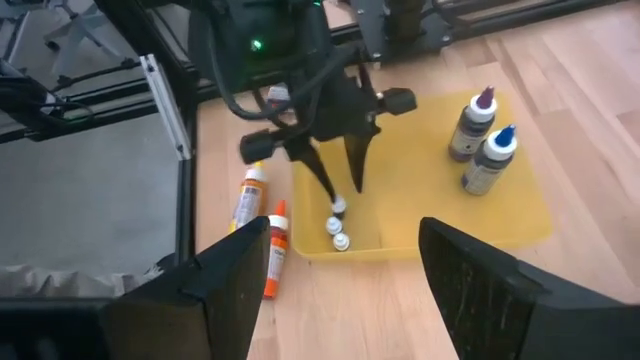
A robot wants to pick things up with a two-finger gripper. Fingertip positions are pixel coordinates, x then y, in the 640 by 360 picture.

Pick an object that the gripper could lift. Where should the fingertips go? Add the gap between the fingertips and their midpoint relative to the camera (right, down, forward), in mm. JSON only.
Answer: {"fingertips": [[460, 146], [535, 151]], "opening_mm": 71, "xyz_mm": [182, -30, 331]}

